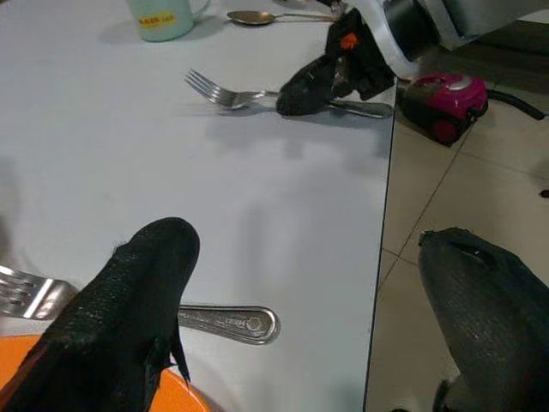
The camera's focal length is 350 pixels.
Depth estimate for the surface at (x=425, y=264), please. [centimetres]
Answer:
9.8 cm
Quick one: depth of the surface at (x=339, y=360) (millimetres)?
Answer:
187 mm
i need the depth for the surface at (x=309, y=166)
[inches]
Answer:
10.9 in
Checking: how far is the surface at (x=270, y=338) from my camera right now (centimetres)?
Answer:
19.7 cm
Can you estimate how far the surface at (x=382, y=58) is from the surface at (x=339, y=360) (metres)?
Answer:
0.196 m
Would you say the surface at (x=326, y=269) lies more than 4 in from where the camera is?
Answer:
Yes
